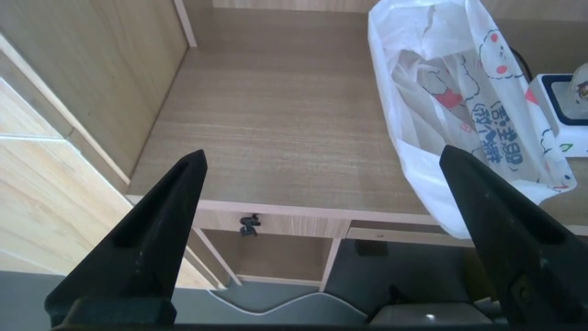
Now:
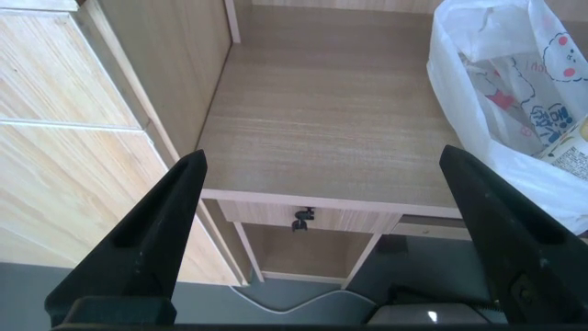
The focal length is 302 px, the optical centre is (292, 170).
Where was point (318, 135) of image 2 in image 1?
[264, 139]
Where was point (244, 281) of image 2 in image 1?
[221, 285]
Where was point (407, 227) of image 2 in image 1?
[360, 232]
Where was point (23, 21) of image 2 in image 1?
out of view
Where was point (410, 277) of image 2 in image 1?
[388, 278]
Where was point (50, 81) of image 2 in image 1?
out of view
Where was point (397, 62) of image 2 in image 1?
[352, 64]
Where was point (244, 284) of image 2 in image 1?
[221, 288]
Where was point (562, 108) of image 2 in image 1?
[501, 106]
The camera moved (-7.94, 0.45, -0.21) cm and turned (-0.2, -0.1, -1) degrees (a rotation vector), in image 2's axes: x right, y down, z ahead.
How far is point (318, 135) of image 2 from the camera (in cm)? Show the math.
Same point in image 1: (264, 139)
Lens distortion: small
Without the rotation = (264, 139) rotated by (0.2, 0.1, 1) degrees = (265, 137)
Parallax in x = 265 - 318 = -53 px
Pixels from centre = 265 - 292 = -27 px
Depth = (focal length × move right - pixels from centre × move ahead) / parallax = (302 × (-7.94) - (-27) × (-0.21)) / (-53) = (-2397.88 - 5.67) / (-53) = -2403.55 / (-53) = 45.4 cm
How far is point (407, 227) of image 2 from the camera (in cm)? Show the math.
Same point in image 1: (360, 232)
Lens distortion: small
Without the rotation = (360, 232) rotated by (0.2, 0.1, 1) degrees = (359, 232)
Parallax in x = 359 - 407 = -48 px
Pixels from centre = 359 - 292 = 67 px
Depth = (focal length × move right - pixels from centre × move ahead) / parallax = (302 × (-7.94) - 67 × (-0.21)) / (-48) = (-2397.88 - (-14.07)) / (-48) = -2383.81 / (-48) = 49.7 cm
